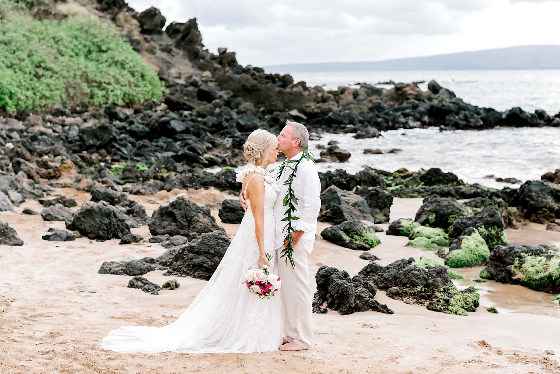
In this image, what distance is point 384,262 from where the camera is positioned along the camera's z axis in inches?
342

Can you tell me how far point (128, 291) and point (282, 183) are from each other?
282 centimetres

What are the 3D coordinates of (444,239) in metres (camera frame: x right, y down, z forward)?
(3.07, 0.98, 9.80)

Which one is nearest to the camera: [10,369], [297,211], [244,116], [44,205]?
[10,369]

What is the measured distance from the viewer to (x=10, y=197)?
35.6 ft

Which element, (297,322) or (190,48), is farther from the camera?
(190,48)

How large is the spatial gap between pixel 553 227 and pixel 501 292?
496 centimetres

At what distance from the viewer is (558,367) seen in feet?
14.8

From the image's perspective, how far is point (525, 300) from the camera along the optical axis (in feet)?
23.2

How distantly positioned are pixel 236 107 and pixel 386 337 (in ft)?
99.1

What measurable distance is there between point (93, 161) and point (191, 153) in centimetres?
348

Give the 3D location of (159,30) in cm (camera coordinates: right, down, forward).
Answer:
(-1056, -1371, 4555)

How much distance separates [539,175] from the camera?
1908 cm

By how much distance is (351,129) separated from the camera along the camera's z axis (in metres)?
31.4

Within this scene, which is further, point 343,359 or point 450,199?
point 450,199

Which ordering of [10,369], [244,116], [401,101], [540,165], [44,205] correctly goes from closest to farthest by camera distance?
[10,369], [44,205], [540,165], [244,116], [401,101]

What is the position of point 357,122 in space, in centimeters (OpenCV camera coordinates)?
(500, -414, 3377)

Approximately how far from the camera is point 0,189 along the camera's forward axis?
1134cm

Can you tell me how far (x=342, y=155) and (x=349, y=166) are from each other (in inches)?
45.1

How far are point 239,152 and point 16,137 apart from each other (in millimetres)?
8382

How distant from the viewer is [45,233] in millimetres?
8800

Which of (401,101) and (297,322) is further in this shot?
(401,101)

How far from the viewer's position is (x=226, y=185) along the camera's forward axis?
47.0 ft
